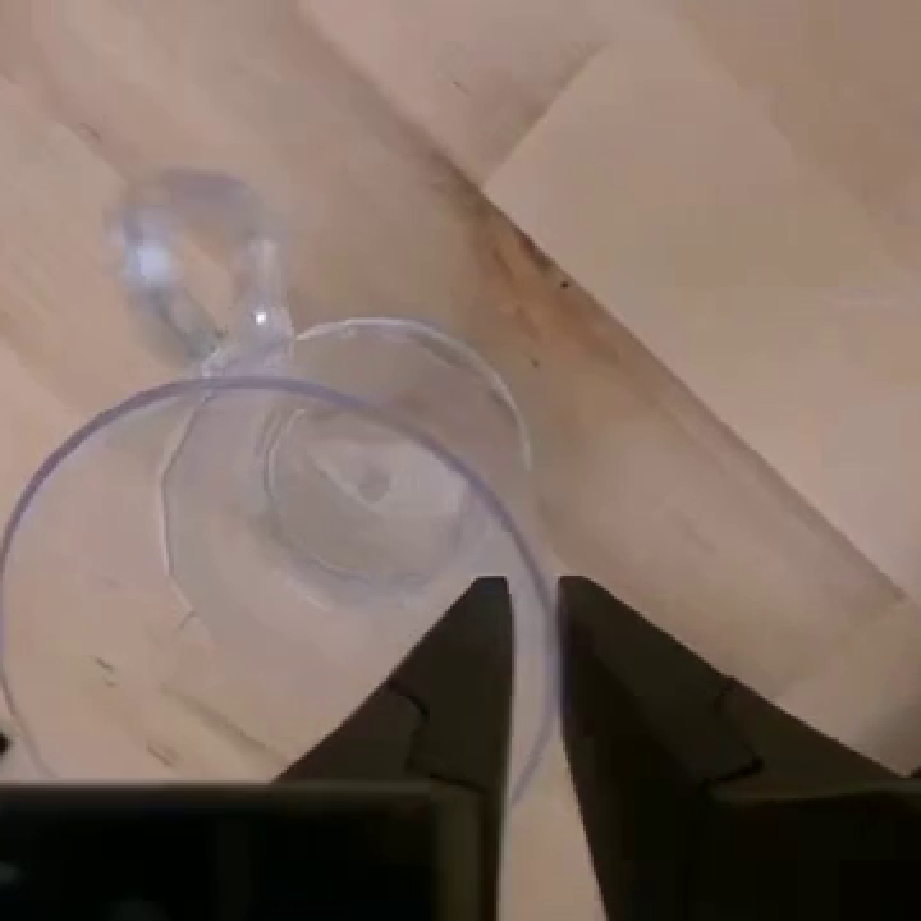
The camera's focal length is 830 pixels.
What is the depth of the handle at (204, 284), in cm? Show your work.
Actual size ≈ 3.9 cm
Edge pixels: (178, 170), (224, 366)
Size in pixels = sqrt((224 - 178)^2 + (366 - 170)^2) = 201 px
Depth = focal length * actual size / size in pixels = 830 * 3.9 / 201 = 16.1 cm
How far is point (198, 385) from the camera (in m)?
0.174
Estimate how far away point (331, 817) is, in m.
0.035
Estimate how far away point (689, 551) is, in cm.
17.3
